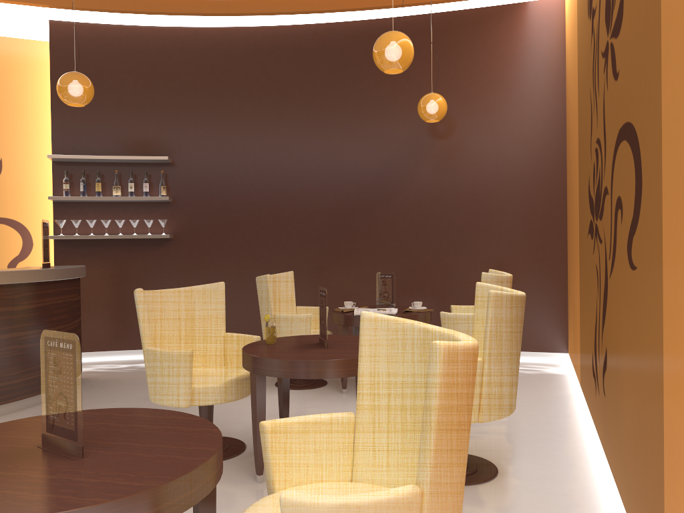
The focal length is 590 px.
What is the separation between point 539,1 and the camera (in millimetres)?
6201

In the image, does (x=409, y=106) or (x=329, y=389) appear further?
(x=409, y=106)

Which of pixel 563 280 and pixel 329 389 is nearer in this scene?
pixel 329 389

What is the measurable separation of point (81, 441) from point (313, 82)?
576 centimetres

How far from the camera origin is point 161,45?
6780 mm

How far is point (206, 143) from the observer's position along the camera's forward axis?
22.4 feet

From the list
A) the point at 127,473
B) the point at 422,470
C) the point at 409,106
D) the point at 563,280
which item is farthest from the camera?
the point at 409,106

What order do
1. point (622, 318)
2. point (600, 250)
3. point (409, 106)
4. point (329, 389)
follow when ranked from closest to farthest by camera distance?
point (622, 318)
point (600, 250)
point (329, 389)
point (409, 106)

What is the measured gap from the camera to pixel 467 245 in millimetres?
6458

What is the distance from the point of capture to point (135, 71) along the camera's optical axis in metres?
6.74

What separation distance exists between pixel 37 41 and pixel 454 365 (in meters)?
7.56

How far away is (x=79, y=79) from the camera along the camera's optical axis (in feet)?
16.4

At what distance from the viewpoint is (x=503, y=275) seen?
4.95 metres

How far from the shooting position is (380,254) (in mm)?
6685

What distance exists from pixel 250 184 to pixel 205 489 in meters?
5.53

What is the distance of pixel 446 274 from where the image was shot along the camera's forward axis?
652 cm

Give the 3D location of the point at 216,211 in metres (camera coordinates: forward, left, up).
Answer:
(6.85, 1.46, 0.52)

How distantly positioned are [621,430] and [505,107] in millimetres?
4428

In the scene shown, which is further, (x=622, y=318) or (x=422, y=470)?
(x=622, y=318)

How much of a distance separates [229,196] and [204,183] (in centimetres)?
32

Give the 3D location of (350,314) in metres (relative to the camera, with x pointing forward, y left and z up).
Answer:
(4.91, -0.07, -0.48)

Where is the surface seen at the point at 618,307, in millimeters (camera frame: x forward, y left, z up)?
(2666, -1243, -230)

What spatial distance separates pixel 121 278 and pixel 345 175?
9.22ft
